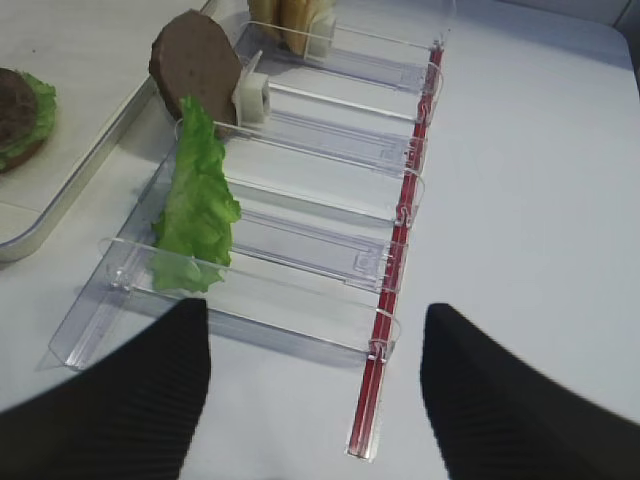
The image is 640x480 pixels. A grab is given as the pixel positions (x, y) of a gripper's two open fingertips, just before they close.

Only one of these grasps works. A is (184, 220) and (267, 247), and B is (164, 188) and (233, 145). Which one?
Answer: B

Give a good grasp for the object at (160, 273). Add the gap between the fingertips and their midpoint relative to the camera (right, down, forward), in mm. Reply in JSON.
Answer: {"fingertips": [[155, 190], [246, 148]], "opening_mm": 59, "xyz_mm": [-68, -32, 280]}

